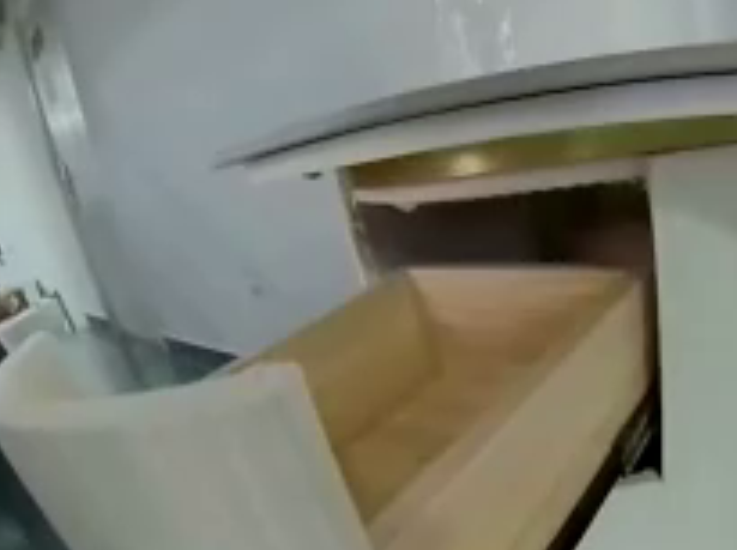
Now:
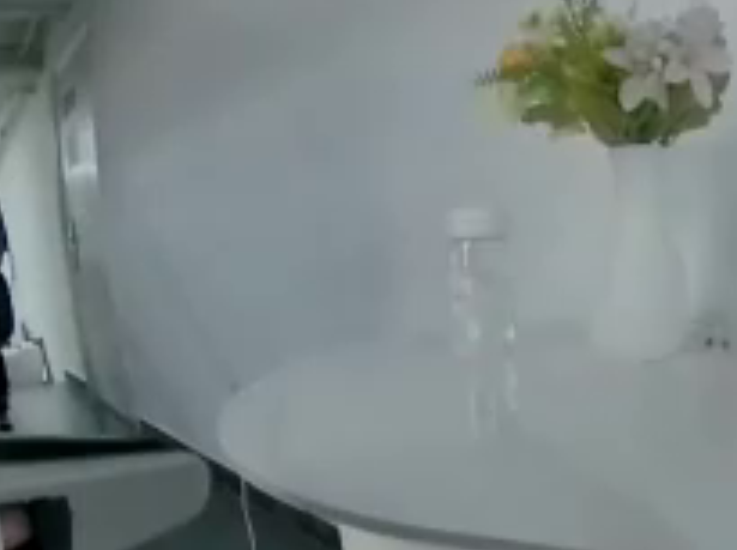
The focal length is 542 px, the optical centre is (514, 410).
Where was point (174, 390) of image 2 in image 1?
[195, 302]
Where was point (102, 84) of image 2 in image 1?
[66, 10]
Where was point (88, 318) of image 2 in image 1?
[98, 258]
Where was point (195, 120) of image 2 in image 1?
[166, 12]
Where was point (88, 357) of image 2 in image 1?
[105, 295]
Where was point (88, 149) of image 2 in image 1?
[66, 88]
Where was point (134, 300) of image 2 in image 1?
[137, 216]
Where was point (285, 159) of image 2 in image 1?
[263, 20]
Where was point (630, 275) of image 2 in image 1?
out of view
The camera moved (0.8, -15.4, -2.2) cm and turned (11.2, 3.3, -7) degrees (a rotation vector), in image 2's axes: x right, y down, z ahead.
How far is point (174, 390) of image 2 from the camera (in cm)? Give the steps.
In image 1: (195, 302)
Lens distortion: too large to triangulate
Estimated depth ≈ 200.1 cm
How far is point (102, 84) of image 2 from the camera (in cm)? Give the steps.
In image 1: (66, 10)
Lens distortion: too large to triangulate
Estimated depth ≈ 186.9 cm
